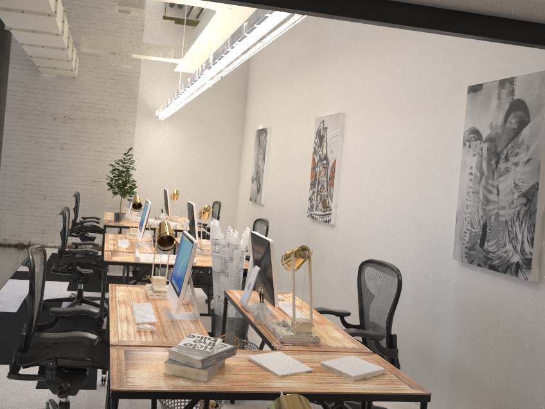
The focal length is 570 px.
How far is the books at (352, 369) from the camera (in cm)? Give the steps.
Endpoints: (320, 364), (385, 371)
True size: about 30.8 cm
Apparent size = sqrt((385 - 320)^2 + (371 - 364)^2) = 65 px
Distance = focal length * true size / apparent size = 570 * 30.8 / 65 = 270.1 cm
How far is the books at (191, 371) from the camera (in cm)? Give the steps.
Endpoints: (164, 362), (224, 363)
True size: about 26.7 cm
Apparent size = sqrt((224 - 164)^2 + (363 - 362)^2) = 60 px
Distance = focal length * true size / apparent size = 570 * 26.7 / 60 = 253.7 cm
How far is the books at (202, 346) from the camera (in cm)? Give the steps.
Endpoints: (177, 348), (222, 340)
True size: about 20.5 cm
Apparent size = sqrt((222 - 177)^2 + (348 - 340)^2) = 46 px
Distance = focal length * true size / apparent size = 570 * 20.5 / 46 = 254.0 cm
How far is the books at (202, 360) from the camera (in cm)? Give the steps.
Endpoints: (168, 357), (235, 354)
True size: about 30.0 cm
Apparent size = sqrt((235 - 168)^2 + (357 - 354)^2) = 67 px
Distance = focal length * true size / apparent size = 570 * 30.0 / 67 = 255.2 cm
